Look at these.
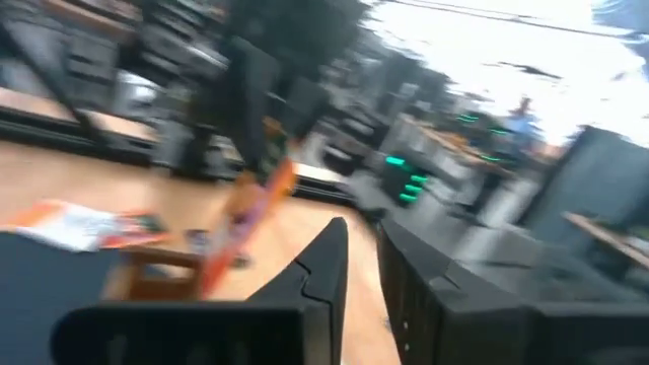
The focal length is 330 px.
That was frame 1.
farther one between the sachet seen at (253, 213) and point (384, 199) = point (384, 199)
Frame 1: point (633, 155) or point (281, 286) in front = point (281, 286)
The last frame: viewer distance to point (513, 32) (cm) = 359
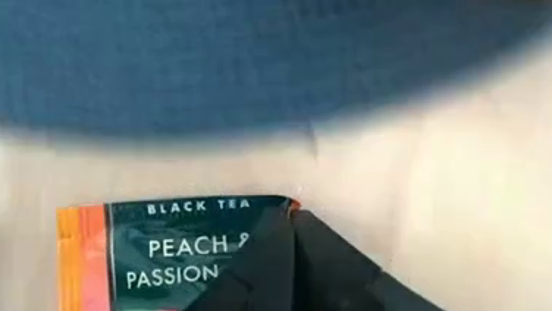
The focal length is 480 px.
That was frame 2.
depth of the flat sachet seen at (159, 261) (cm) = 10
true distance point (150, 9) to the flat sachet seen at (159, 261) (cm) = 6
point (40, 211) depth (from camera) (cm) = 10
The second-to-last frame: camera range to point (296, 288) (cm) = 6
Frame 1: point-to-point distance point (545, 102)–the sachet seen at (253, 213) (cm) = 422
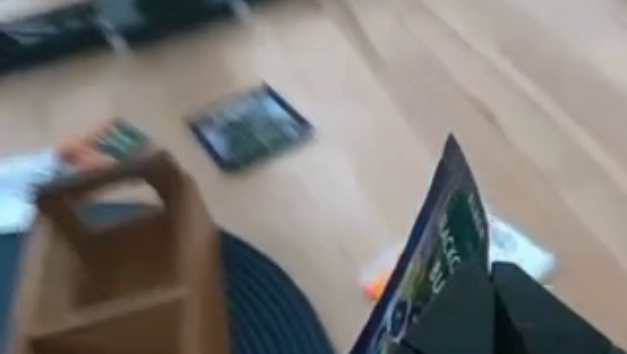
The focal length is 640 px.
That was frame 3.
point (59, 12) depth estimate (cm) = 62
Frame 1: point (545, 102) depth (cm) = 351
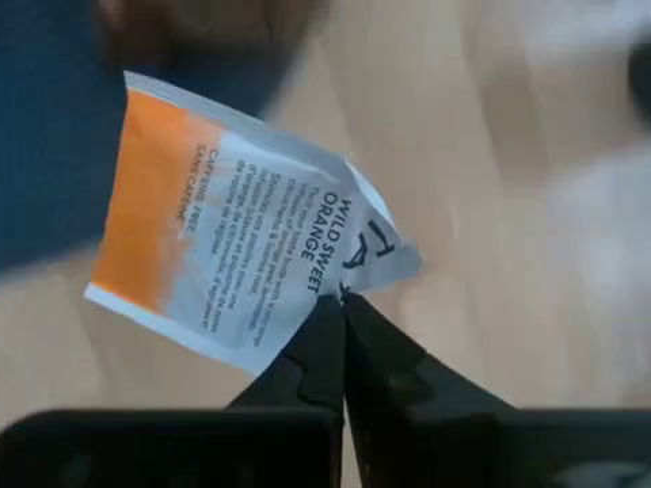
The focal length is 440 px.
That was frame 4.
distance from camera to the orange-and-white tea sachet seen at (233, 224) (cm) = 10
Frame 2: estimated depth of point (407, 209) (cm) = 11
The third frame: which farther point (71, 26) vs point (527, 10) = point (71, 26)
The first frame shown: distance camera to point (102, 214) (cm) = 40
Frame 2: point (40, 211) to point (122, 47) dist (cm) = 4
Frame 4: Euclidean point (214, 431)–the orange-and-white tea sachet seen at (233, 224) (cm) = 7
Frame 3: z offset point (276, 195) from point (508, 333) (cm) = 32
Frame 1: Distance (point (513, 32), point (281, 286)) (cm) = 442
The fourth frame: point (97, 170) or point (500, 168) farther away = point (500, 168)
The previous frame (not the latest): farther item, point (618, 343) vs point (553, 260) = point (553, 260)
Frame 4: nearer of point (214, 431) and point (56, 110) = point (214, 431)
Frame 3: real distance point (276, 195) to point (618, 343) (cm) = 21
